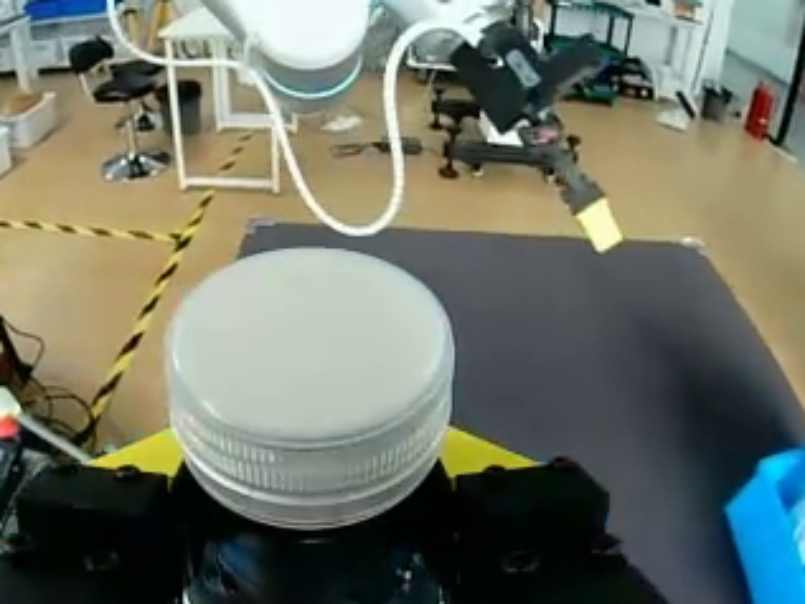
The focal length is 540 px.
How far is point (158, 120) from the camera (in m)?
2.778
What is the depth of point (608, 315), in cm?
57.5
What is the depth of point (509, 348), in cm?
53.6
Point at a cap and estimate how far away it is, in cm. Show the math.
Location: (311, 376)
Edge pixels: (168, 388), (450, 388)
Span in pixels = 450 - 168 = 282 px
True span ≈ 4.1 cm
Depth = focal length × true span / span in pixels = 540 × 4.1 / 282 = 7.9 cm
